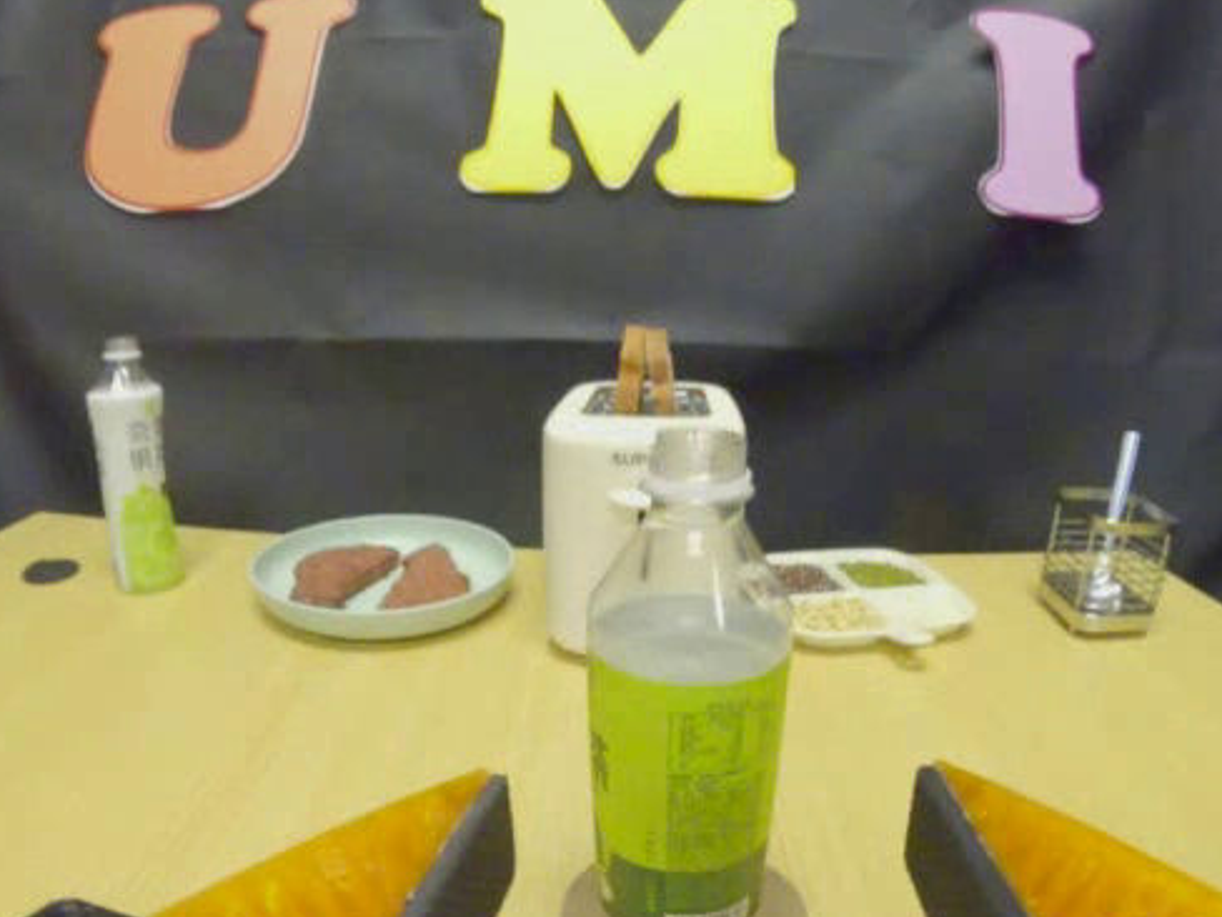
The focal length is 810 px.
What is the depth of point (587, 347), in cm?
72.2
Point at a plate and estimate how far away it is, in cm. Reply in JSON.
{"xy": [376, 529], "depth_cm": 64.5}
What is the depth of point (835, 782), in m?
0.36
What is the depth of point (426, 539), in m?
0.66
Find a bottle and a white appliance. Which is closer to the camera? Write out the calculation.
Bottle: at (689, 630), depth ≈ 21.5 cm
White appliance: at (589, 442), depth ≈ 45.2 cm
Comparison: 21.5 < 45.2
Answer: bottle
